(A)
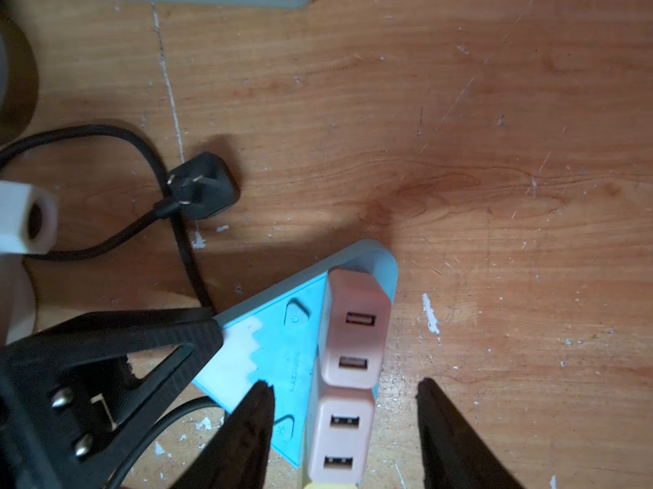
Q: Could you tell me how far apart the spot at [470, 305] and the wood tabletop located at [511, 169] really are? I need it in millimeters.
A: 88 millimeters
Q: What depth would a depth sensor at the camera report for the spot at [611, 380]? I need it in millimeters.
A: 172 millimeters
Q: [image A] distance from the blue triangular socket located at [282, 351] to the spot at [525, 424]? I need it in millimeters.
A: 174 millimeters
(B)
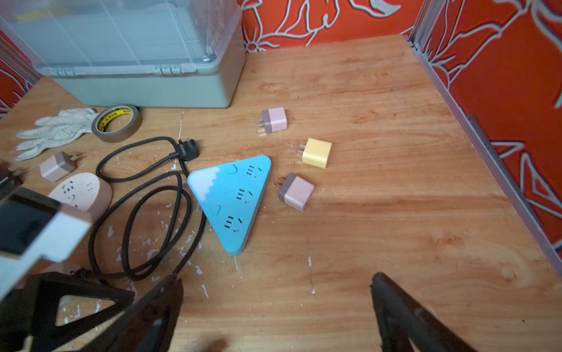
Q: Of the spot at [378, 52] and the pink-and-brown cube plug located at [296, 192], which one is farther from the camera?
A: the spot at [378, 52]
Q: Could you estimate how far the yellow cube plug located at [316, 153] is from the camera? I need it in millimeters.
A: 334 millimeters
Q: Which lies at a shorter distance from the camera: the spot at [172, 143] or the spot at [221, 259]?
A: the spot at [221, 259]
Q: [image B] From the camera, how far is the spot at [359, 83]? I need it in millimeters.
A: 451 millimeters
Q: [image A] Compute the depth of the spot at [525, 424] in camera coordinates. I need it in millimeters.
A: 184 millimeters
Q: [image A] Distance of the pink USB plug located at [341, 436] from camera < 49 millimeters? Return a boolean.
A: false
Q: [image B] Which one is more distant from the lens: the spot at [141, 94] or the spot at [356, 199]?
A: the spot at [141, 94]
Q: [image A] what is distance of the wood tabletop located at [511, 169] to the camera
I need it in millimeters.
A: 169 millimeters
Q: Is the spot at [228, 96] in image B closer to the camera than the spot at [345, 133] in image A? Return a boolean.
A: false
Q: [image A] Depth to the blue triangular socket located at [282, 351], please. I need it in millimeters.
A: 162 millimeters
